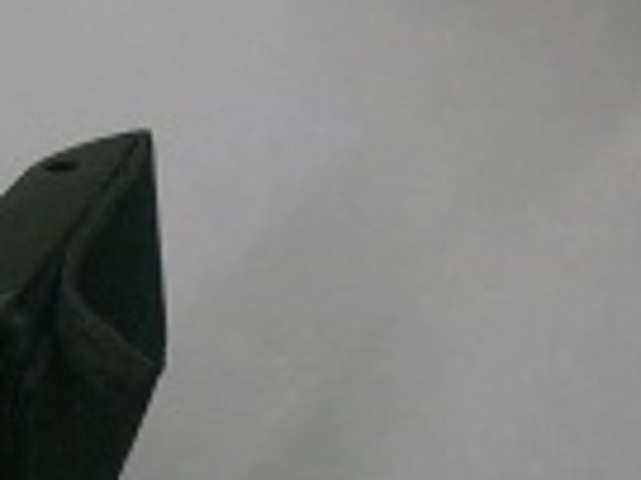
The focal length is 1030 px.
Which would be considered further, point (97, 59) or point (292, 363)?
point (97, 59)

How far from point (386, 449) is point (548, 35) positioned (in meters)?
0.106

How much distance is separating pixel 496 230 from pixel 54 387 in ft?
0.436

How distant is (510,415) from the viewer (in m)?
0.181

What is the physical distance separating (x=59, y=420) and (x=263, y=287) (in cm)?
10.5

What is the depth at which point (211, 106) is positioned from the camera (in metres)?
0.200

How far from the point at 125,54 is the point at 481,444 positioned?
0.328 ft

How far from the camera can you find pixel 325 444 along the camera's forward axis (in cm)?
17.2

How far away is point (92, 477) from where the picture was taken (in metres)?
0.087

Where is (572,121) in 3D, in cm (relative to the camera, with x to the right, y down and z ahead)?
(5.4, -2.6, 21.8)

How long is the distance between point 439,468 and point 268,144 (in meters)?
0.068

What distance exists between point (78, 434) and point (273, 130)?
123 mm

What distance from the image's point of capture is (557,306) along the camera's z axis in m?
0.194

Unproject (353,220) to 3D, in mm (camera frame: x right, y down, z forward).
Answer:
(7, -4, 194)

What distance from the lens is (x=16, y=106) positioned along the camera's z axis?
19.1 centimetres

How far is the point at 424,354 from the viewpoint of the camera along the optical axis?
18.3 cm

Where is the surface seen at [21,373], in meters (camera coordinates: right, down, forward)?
(-0.020, 0.009, 0.073)

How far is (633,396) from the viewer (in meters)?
0.188

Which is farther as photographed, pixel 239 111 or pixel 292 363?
pixel 239 111

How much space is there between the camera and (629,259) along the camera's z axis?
0.667 ft
